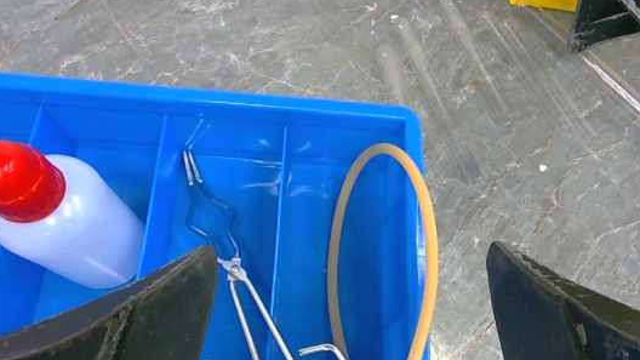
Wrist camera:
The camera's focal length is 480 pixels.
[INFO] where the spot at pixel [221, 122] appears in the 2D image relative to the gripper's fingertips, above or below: above
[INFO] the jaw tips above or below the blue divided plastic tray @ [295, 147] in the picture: below
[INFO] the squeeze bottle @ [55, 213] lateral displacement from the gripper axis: left by 15.2cm
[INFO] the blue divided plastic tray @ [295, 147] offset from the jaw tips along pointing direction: 18.0cm
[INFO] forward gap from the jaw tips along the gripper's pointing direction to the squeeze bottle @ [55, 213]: 6.6cm
